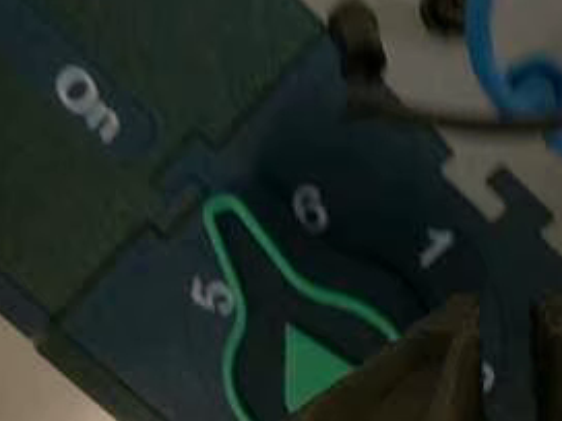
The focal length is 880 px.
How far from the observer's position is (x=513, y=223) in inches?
7.28

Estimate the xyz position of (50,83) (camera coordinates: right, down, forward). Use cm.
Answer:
(-4.9, -2.8, 20.4)

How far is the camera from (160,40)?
19.3 centimetres

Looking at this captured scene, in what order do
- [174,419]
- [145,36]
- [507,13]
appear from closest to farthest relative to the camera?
[507,13] < [145,36] < [174,419]

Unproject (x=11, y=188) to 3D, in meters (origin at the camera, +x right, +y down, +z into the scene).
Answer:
(-0.060, -0.005, 0.217)

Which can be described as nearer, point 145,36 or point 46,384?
point 145,36

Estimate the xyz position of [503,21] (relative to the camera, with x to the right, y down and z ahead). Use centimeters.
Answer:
(4.4, -3.8, 17.1)

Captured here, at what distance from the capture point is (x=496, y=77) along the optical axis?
0.173 metres

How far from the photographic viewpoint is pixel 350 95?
0.606ft

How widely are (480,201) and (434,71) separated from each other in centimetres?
3.0

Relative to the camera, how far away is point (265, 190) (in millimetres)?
198

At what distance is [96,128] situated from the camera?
8.07 inches

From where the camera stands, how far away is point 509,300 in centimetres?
19.1

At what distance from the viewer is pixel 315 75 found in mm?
186

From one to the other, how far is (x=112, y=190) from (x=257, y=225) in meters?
0.046

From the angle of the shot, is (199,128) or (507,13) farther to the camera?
(199,128)

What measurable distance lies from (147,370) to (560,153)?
111 mm

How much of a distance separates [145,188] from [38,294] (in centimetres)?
4.0

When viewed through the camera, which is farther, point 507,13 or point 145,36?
point 145,36

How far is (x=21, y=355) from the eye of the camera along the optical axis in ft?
1.126

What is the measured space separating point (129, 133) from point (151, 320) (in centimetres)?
4.5

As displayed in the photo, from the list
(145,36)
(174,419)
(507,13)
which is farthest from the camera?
(174,419)

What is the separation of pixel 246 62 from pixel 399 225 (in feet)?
0.157
